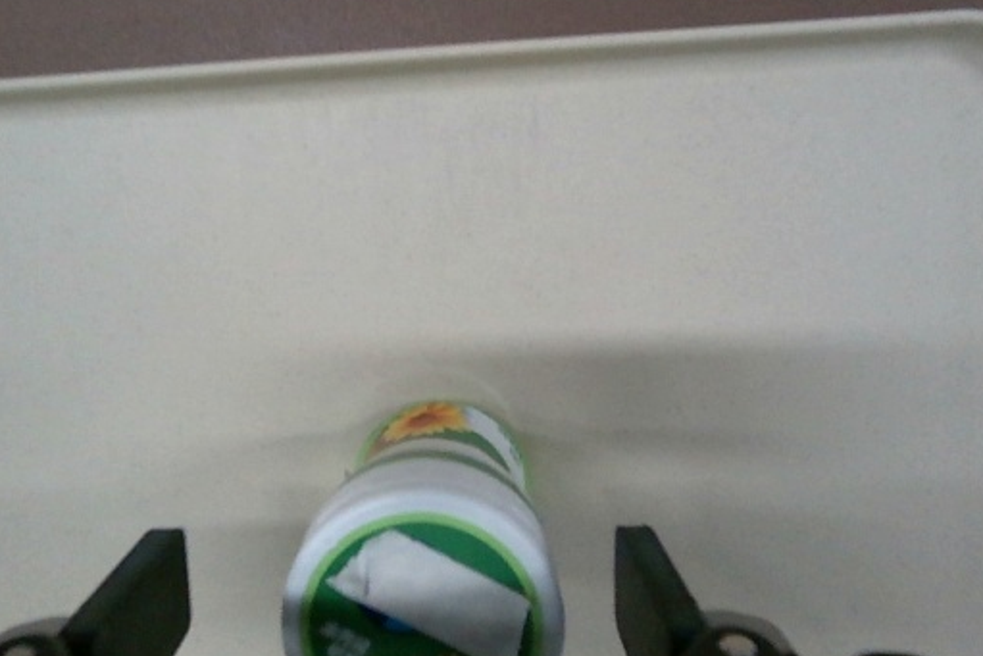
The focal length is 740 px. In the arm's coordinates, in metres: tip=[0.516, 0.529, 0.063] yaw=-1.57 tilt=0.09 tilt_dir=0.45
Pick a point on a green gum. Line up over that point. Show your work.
Green gum: at (422, 601)
Spot straight below the gripper: (405, 534)
Error right in the image ~ 0.005 m
Error up in the image ~ -0.007 m
Image right, in the arm's axes = (cos(yaw), sin(yaw)) = (cos(-1.57), sin(-1.57)) = (0.001, -1.000)
Image up, in the arm's axes = (-sin(yaw), cos(yaw)) = (1.000, 0.001)
Move = error right * image right + error up * image up = 0.005 * (0.001, -1.000) + (-0.007) * (1.000, 0.001) = (-0.007, -0.005) m
Goal = tip + move = (0.516, 0.529) + (-0.007, -0.005) = (0.509, 0.524) m
Length of the move = sqrt((-0.007)**2 + (-0.005)**2) = 0.009 m
Lined up to begin with (within 0.02 m)? 0.009 < 0.02, so yes
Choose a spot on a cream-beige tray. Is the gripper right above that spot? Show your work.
Cream-beige tray: at (787, 239)
Spot straight below the gripper: (405, 534)
Error right in the image ~ 0.107 m
Error up in the image ~ 0.061 m
Image right, in the arm's axes = (cos(yaw), sin(yaw)) = (cos(-1.57), sin(-1.57)) = (0.001, -1.000)
Image up, in the arm's axes = (-sin(yaw), cos(yaw)) = (1.000, 0.001)
Move = error right * image right + error up * image up = 0.107 * (0.001, -1.000) + 0.061 * (1.000, 0.001) = (0.061, -0.107) m
Goal = tip + move = (0.516, 0.529) + (0.061, -0.107) = (0.577, 0.422) m
Length of the move = sqrt(0.061**2 + (-0.107)**2) = 0.123 m
Lined up (within 0.02 m)? 0.123 >= 0.02, so no
